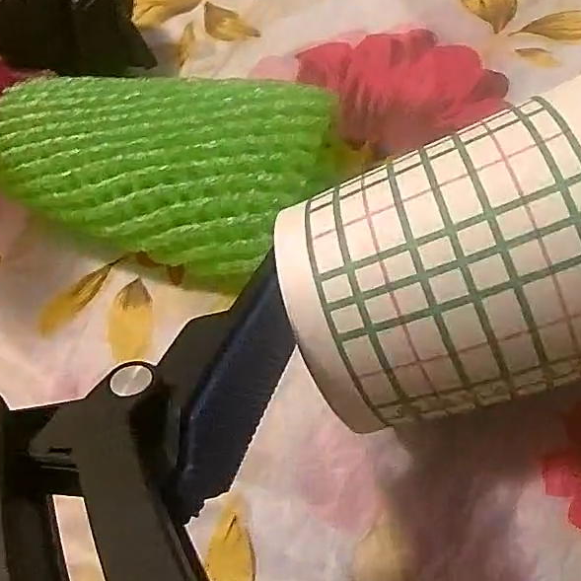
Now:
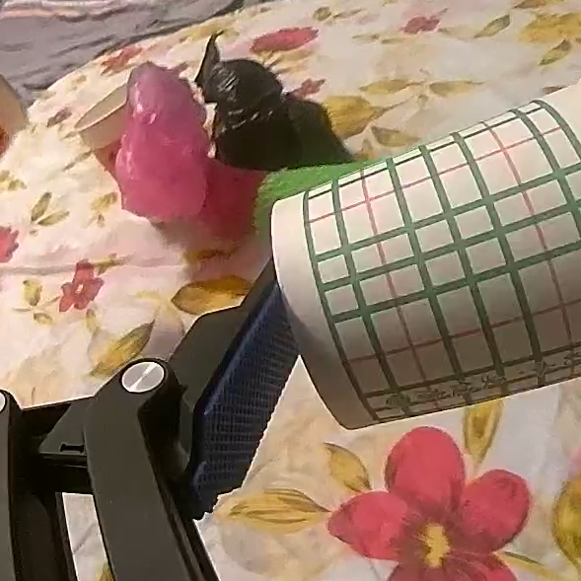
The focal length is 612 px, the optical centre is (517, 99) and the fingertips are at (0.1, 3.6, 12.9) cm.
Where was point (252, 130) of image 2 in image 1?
[16, 8]
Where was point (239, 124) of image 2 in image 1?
out of view
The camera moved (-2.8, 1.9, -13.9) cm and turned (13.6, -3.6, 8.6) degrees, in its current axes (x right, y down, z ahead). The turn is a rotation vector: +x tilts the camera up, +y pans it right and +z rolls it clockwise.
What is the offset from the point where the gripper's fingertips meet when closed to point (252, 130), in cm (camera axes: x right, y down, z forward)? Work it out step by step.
Match in image 1: (16, 8)
Lens distortion: too large to triangulate
Depth by eye ≈ 32.1 cm
Right of the camera ≈ -14.9 cm
Down from the camera ≈ 1.7 cm
Offset = (right, down, depth) − fingertips = (-14.9, 1.7, 32.1) − (0.1, 3.6, 12.9) = (-15.0, -1.9, 19.2) cm
Would closing now pinch that exact spot? no
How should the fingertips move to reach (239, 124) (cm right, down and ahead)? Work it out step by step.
Match in image 1: out of view, so can't triangulate
Depth by eye ≈ 32.0 cm
Right of the camera ≈ -15.7 cm
Down from the camera ≈ 1.4 cm
Offset = (right, down, depth) − fingertips = (-15.7, 1.4, 32.0) − (0.1, 3.6, 12.9) = (-15.8, -2.2, 19.1) cm
Would closing now pinch that exact spot? no
